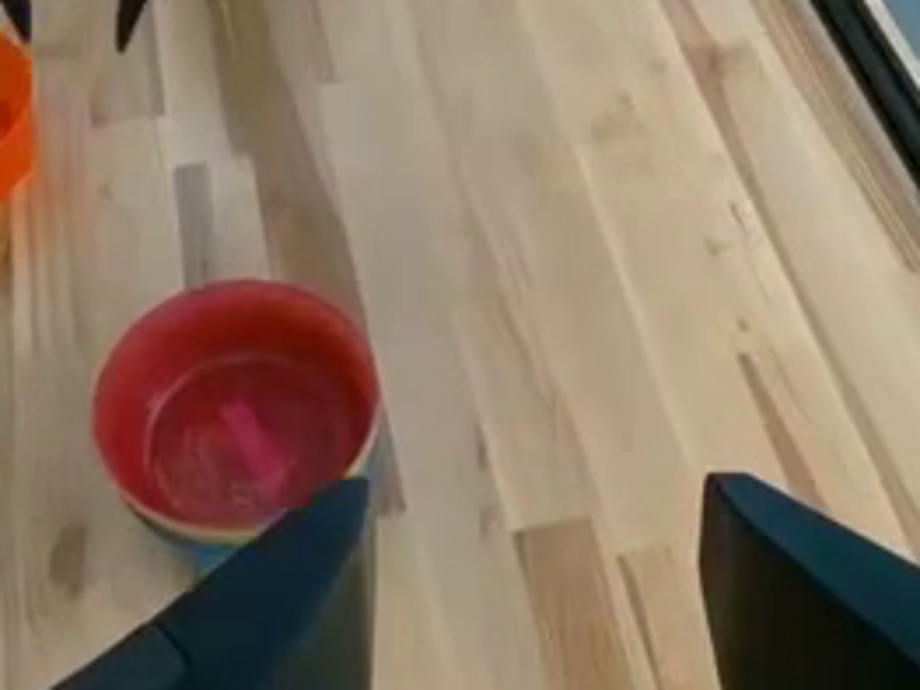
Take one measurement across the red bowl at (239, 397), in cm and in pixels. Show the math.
Real span ≈ 11.9 cm
Edges: (114, 473), (360, 332)
Span in the image = sqrt((360 - 114)^2 + (473 - 332)^2) = 284 px
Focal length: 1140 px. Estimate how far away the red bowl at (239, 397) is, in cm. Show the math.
Depth = focal length * real span / span in the image = 1140 * 11.9 / 284 = 47.8 cm
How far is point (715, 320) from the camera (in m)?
0.595
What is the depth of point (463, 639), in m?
0.499
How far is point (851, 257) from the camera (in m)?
0.621
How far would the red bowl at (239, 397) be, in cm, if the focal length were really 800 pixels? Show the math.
Depth = focal length * real span / span in the image = 800 * 11.9 / 284 = 33.5 cm
